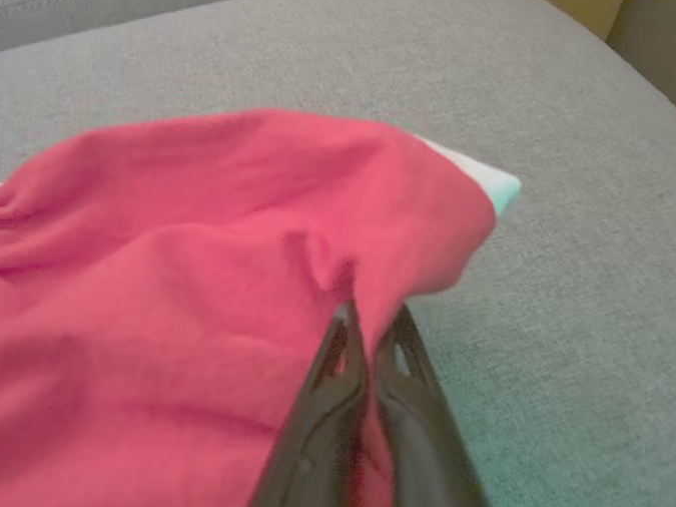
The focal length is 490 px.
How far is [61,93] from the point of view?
0.874 feet

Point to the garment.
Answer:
(103, 317)

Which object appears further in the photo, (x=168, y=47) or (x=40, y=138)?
(x=168, y=47)

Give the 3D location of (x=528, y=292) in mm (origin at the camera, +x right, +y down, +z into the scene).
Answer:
(72, 15, 183)

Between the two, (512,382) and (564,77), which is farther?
(564,77)

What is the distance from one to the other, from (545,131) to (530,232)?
0.225ft

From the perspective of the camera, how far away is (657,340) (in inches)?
6.71

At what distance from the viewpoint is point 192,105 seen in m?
0.254

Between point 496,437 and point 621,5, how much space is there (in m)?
0.552

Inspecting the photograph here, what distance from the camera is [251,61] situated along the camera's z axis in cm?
28.0

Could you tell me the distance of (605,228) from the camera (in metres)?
0.201

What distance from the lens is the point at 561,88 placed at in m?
0.263

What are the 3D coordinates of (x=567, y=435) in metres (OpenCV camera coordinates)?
(0.074, 0.058, 0.152)

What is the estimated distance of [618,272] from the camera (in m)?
0.187

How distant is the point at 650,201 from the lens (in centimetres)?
20.9

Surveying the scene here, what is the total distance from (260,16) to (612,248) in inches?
9.77

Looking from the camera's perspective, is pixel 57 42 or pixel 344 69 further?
pixel 57 42

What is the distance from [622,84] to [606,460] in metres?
0.213
